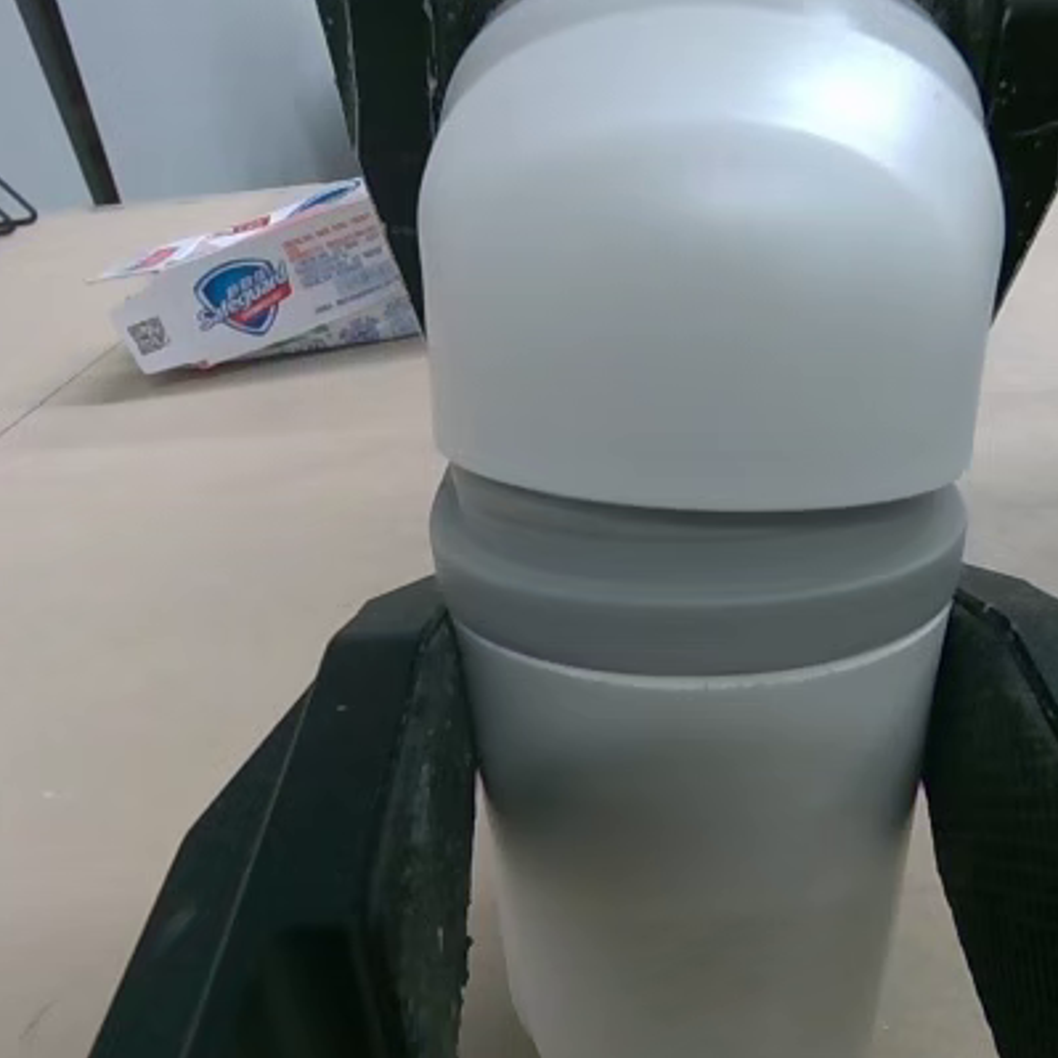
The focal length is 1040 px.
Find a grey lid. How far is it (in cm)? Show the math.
Pixel: (571, 584)
Edges: (437, 566), (953, 588)
Size in pixels = sqrt((953 - 437)^2 + (588 - 566)^2) = 516 px
True size: about 3.7 cm
Distance = focal length * true size / size in pixels = 1040 * 3.7 / 516 = 7.5 cm
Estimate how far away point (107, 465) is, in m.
0.30
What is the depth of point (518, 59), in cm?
6.9
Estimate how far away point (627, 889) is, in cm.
8.0
